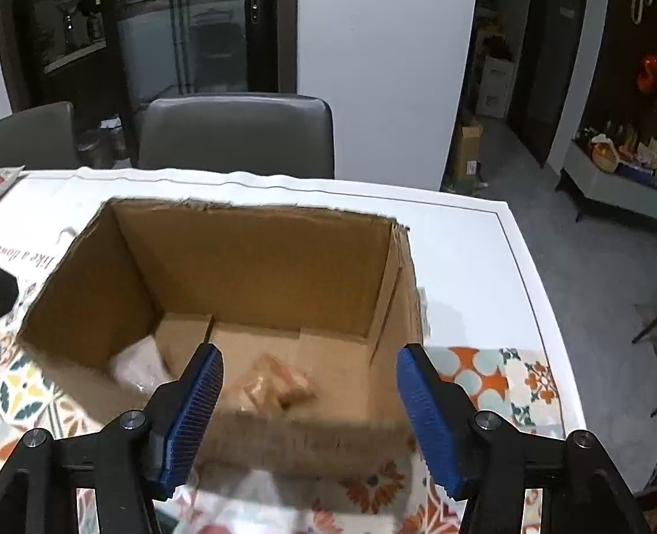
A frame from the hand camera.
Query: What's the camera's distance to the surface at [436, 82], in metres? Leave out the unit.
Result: 1.109
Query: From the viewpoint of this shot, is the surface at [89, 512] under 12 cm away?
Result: No.
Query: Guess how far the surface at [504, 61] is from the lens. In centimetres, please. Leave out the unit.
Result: 258.4
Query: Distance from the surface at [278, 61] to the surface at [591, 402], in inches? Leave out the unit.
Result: 67.5
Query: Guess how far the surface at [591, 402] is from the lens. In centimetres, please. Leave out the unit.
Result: 101.1
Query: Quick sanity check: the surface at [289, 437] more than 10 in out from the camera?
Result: No.
